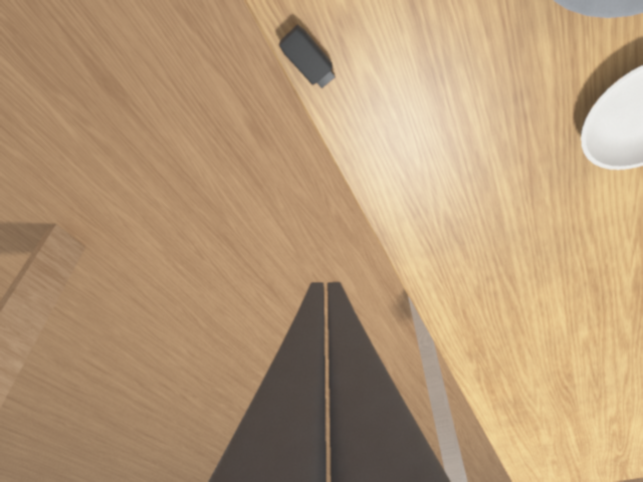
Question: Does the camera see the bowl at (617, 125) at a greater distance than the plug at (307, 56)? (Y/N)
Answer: Y

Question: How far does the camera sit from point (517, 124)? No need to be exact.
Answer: Close to 34 cm.

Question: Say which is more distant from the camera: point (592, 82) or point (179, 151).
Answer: I think point (179, 151).

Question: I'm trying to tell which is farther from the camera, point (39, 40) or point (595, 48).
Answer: Point (39, 40) is the more distant one.

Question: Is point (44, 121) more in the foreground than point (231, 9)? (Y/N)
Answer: N

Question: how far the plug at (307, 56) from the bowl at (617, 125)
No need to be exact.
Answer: 25 cm or so.

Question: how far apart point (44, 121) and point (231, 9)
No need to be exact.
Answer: My estimate is 61 cm.

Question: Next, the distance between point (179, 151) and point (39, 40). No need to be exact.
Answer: Looks like 40 cm.

